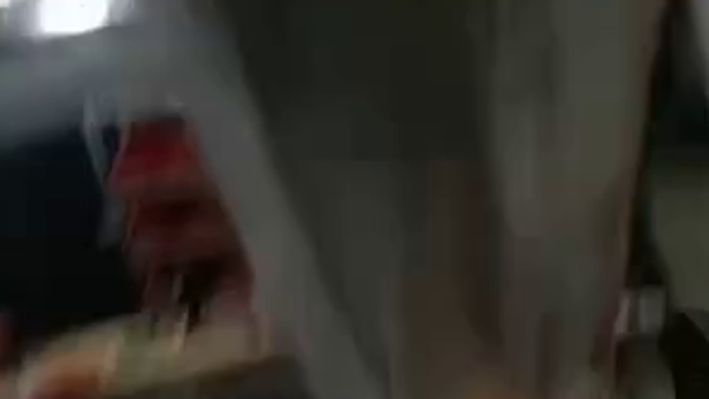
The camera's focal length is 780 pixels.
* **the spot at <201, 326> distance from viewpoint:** 3216 millimetres
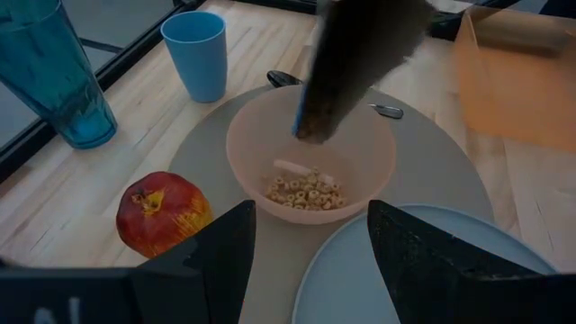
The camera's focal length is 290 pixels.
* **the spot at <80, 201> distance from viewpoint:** 322 millimetres
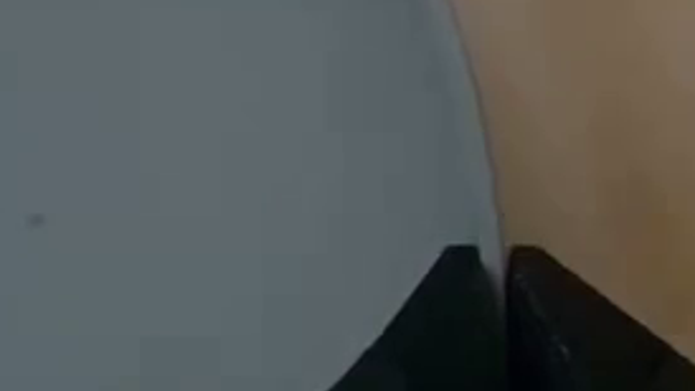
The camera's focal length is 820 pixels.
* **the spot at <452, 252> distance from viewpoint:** 103 millimetres
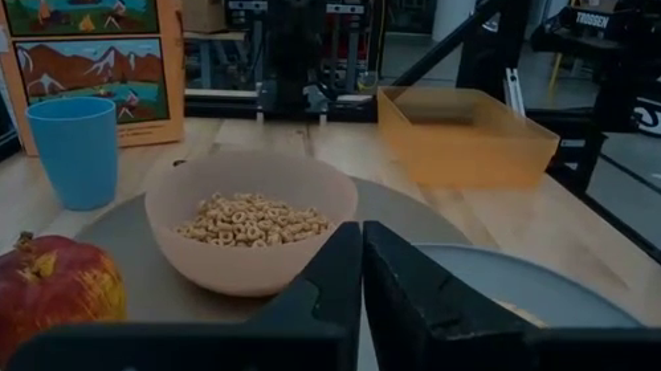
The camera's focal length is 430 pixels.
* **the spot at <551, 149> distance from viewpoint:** 534 millimetres
